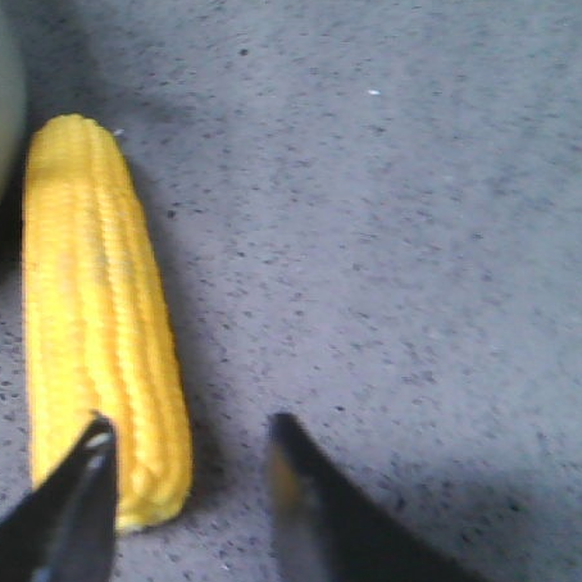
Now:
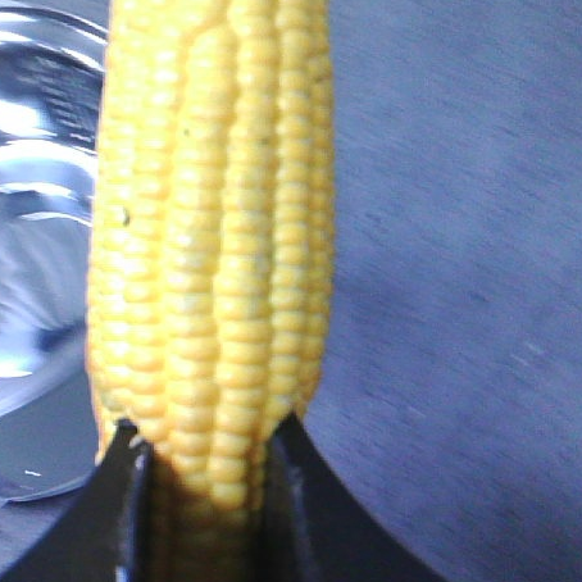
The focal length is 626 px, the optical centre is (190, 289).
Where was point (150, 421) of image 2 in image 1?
moved
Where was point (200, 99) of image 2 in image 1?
moved
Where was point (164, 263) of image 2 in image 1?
moved
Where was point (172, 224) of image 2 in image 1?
moved
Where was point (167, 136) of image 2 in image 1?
moved
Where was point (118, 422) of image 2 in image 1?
moved
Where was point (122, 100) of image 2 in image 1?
moved
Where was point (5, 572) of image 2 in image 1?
on the gripper
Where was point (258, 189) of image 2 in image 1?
moved
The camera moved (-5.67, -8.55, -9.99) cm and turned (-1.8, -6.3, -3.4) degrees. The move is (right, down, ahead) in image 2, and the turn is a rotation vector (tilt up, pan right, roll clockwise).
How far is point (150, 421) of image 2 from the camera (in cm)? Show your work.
In image 1: it moved, so can't triangulate
Estimated depth ≈ 10.4 cm
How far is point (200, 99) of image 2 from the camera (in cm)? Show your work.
In image 1: it moved, so can't triangulate
Estimated depth ≈ 10.1 cm
